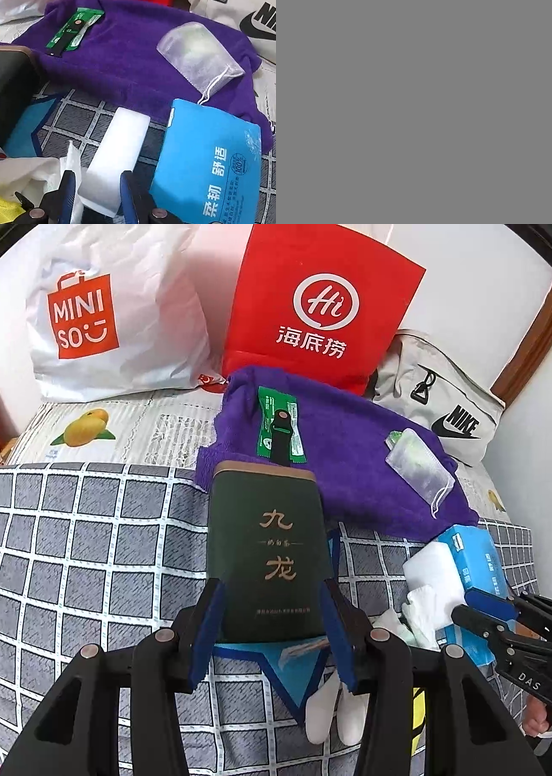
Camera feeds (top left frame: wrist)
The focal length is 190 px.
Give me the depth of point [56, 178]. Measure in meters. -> Depth: 0.148 m.
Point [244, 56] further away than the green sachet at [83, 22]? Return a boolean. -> False
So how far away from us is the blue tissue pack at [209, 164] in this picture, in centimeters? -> Roughly 12.7 cm.
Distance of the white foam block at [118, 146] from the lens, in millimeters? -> The camera is 137 mm from the white foam block at [118, 146].
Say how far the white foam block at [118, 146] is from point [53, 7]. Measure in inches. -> Just about 12.1 in.
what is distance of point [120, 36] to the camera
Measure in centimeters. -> It's about 29.6 cm away.
